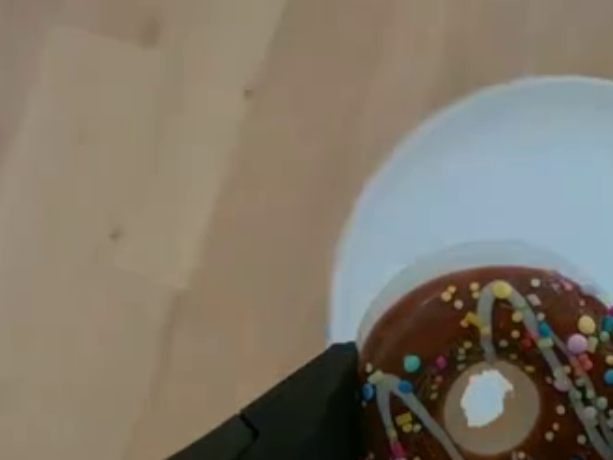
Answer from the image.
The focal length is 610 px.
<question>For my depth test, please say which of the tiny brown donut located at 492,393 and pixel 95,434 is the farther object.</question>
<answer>pixel 95,434</answer>
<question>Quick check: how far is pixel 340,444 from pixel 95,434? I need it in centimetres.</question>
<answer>~22 centimetres</answer>
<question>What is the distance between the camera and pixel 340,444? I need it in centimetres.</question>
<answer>~8 centimetres</answer>
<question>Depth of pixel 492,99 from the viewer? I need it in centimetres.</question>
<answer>~25 centimetres</answer>
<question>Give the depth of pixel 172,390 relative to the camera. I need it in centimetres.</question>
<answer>~27 centimetres</answer>
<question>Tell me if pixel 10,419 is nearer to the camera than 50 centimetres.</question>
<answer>yep</answer>
